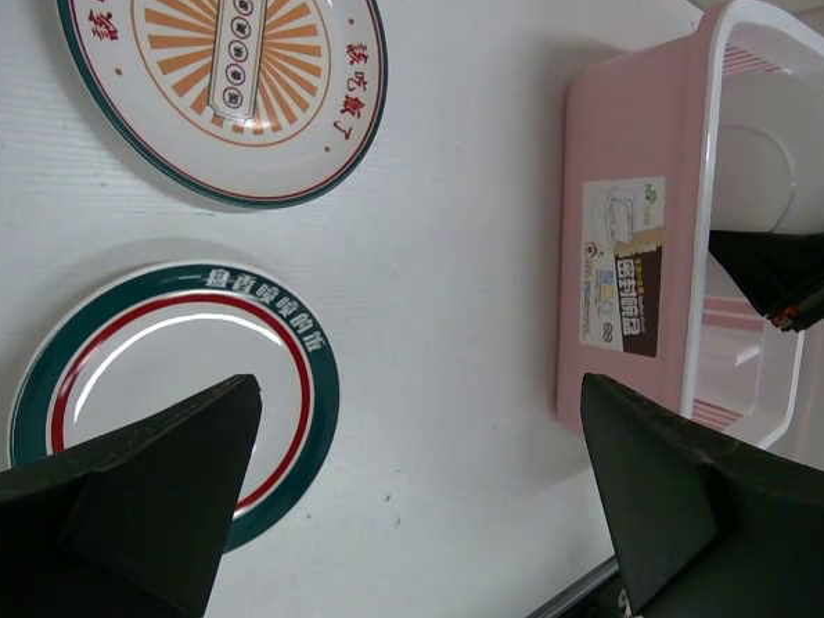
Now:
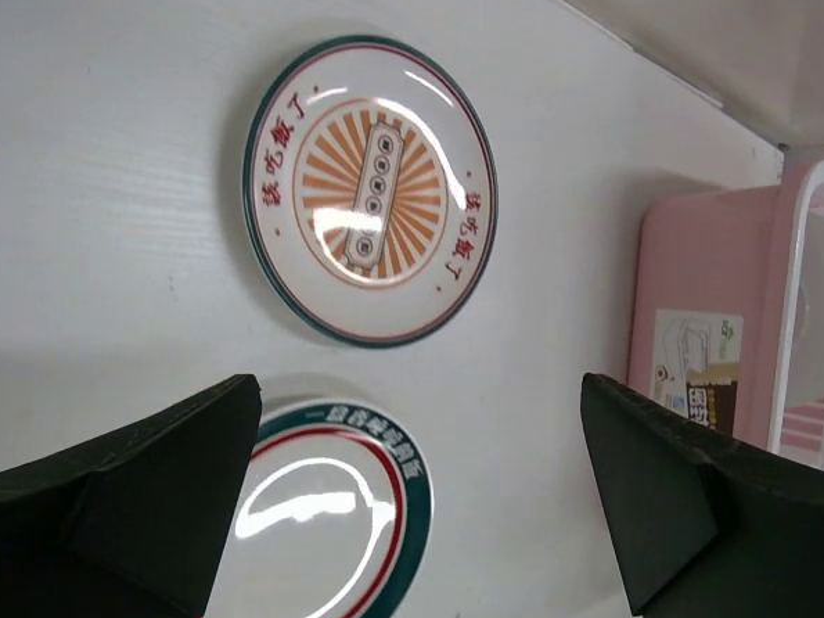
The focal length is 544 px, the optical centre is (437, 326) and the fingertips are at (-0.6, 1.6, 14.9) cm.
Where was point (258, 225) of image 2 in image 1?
[89, 60]
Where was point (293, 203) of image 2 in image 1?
[135, 39]
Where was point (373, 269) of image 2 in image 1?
[246, 123]
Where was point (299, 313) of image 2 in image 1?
[160, 167]
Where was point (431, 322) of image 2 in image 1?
[320, 182]
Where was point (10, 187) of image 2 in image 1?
out of view
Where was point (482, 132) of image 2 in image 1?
out of view
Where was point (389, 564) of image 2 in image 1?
[300, 440]
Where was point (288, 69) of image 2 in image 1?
out of view
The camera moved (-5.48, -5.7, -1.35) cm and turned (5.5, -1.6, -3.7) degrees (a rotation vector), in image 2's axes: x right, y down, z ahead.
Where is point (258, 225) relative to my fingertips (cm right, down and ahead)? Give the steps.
Same point in image 1: (89, 60)
Lens distortion: small
Without the rotation = (89, 60) rotated by (-5.5, 1.6, 3.7) degrees = (139, 106)
Disparity in x = 139 - 258 = -119 px
Pixels from centre = 139 - 437 = -298 px
Depth = (focal length · move right - pixels from centre · move ahead) / disparity = (544 · (-5.48) - (-298) · (-1.35)) / (-119) = (-2981.12 - 402.3) / (-119) = -3383.42 / (-119) = 28.4 cm
Right of the camera = (x - centre x) · depth / focal length = (258 - 437) · 28.4 / 544 = -9.3 cm
Down from the camera = (y - centre y) · depth / focal length = (225 - 326) · 28.4 / 544 = -5.3 cm
Offset = (right, down, depth) - fingertips = (-9.3, -5.3, 28.4) - (-0.6, 1.6, 14.9) = (-8.7, -6.9, 13.5) cm
Is that point where the fingertips would close? no
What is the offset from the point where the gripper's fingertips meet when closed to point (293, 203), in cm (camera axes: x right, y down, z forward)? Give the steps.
Same point in image 1: (135, 39)
Lens distortion: small
Without the rotation = (135, 39) rotated by (-5.5, 1.6, 3.7) degrees = (184, 89)
Disparity in y = 89 - 203 = -114 px
Pixels from centre = 89 - 326 = -237 px
Depth = (focal length · move down - pixels from centre · move ahead) / disparity = (544 · (-5.7) - (-237) · (-1.35)) / (-114) = (-3100.8 - 319.95) / (-114) = -3420.75 / (-114) = 30.0 cm
Right of the camera = (x - centre x) · depth / focal length = (293 - 437) · 30.0 / 544 = -7.9 cm
Down from the camera = (y - centre y) · depth / focal length = (203 - 326) · 30.0 / 544 = -6.8 cm
Offset = (right, down, depth) - fingertips = (-7.9, -6.8, 30.0) - (-0.6, 1.6, 14.9) = (-7.3, -8.4, 15.1) cm
Is that point where the fingertips would close? no
